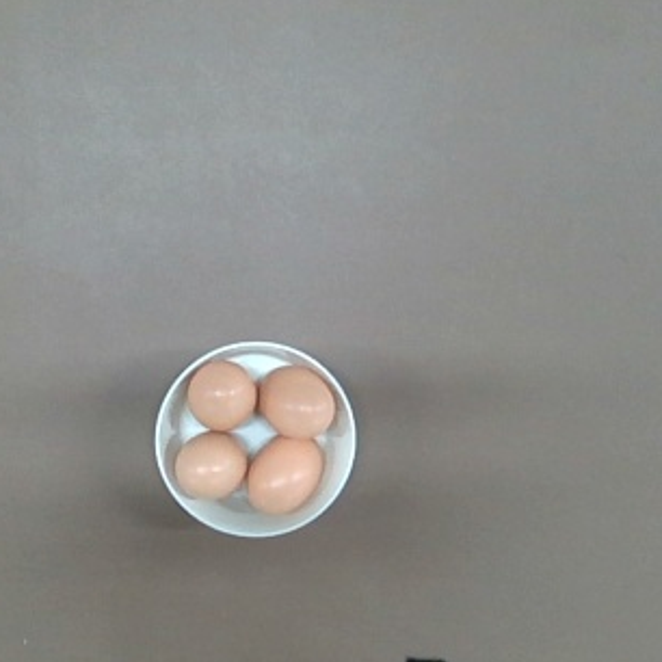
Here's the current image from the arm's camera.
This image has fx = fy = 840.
Q: Wider than 6 cm? I mean the topmost egg @ column 221, row 394.
A: No
Q: Give me the width of the white bowl, please. [centimeters]
A: 12.1
Q: What depth would a depth sensor at the camera report for the topmost egg @ column 221, row 394? [centimeters]
A: 49.2
